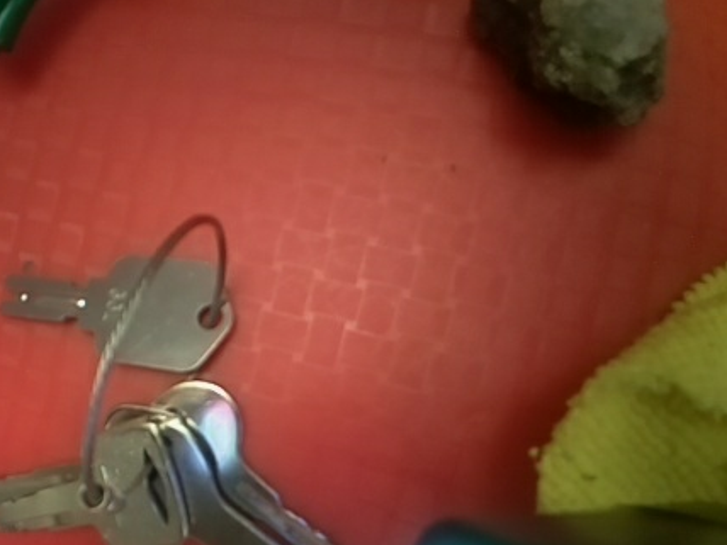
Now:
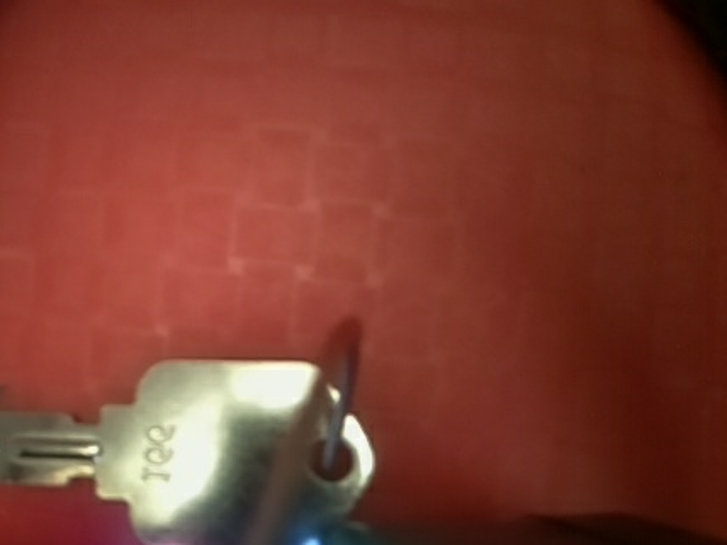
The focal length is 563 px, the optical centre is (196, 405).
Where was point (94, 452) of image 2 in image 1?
[76, 304]
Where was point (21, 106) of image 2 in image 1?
[64, 99]
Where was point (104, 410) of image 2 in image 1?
[85, 279]
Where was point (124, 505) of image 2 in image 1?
[92, 335]
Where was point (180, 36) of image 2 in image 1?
[158, 65]
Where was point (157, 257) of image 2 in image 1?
[128, 193]
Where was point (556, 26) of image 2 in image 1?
[388, 66]
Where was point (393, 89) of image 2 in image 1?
[277, 103]
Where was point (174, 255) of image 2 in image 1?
[138, 192]
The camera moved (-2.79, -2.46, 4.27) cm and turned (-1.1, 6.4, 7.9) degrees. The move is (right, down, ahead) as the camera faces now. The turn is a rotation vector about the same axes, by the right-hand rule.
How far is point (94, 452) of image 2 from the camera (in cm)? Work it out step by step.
Match in image 1: (76, 304)
Lens distortion: small
Without the rotation = (76, 304) rotated by (1.1, -6.4, -7.9) degrees = (-6, 312)
Disparity in y = 312 - 452 = -140 px
Pixels from centre = 312 - 405 = -93 px
Depth = (focal length * move down - pixels from centre * move ahead) / disparity = (563 * (-2.46) - (-93) * 4.27) / (-140) = (-1384.98 - (-397.11)) / (-140) = -987.87 / (-140) = 7.1 cm
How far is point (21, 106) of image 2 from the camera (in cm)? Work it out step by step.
Match in image 1: (64, 99)
Lens distortion: too large to triangulate
Estimated depth: about 6.8 cm
